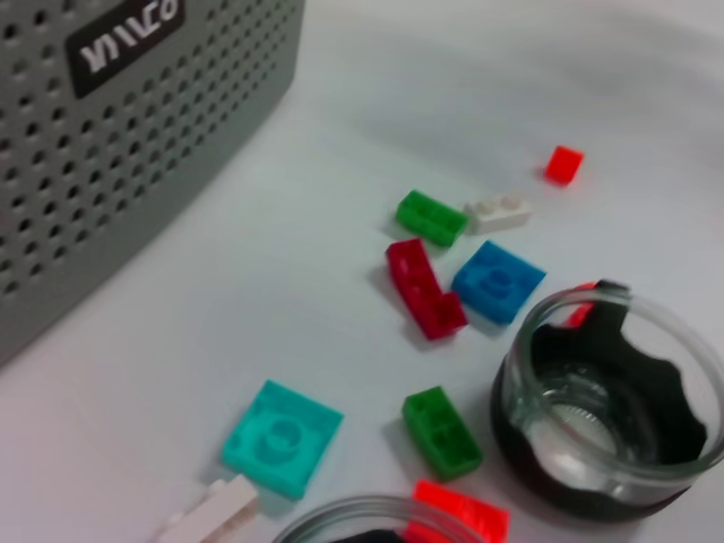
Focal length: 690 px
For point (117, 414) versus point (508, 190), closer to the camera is point (117, 414).
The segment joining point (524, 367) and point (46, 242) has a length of 16.5 centimeters.
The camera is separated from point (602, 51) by 50.5 centimeters.
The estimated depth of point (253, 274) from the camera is 30.6 centimeters.
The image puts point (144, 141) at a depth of 25.8 centimeters.
